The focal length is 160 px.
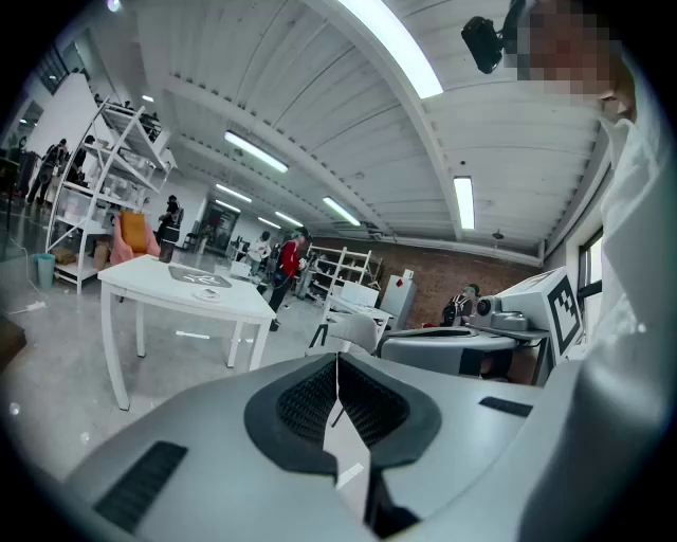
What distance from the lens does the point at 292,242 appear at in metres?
2.094

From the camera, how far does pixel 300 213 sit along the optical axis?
547.9cm

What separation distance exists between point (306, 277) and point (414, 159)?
4210mm

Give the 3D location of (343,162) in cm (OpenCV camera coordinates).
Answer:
(10.5, -190.6, 250.0)

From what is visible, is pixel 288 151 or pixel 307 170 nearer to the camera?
pixel 288 151

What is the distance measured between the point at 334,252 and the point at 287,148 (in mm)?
3502

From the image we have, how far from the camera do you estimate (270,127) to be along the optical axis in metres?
1.924

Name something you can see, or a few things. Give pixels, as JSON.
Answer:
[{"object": "table", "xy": [184, 290]}]

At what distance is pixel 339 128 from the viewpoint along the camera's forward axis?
1790mm

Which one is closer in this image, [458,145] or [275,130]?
[458,145]

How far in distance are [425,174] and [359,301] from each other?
7.184 ft

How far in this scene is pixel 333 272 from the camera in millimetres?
5243

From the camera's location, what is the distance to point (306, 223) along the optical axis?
19.319 ft

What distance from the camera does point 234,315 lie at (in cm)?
66.0

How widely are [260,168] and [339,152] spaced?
90.67 inches

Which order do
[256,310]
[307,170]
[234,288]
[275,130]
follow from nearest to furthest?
[256,310] → [234,288] → [275,130] → [307,170]

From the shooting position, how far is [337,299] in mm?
2150

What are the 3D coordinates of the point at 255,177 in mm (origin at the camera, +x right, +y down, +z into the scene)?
(-2186, -2505, 3657)
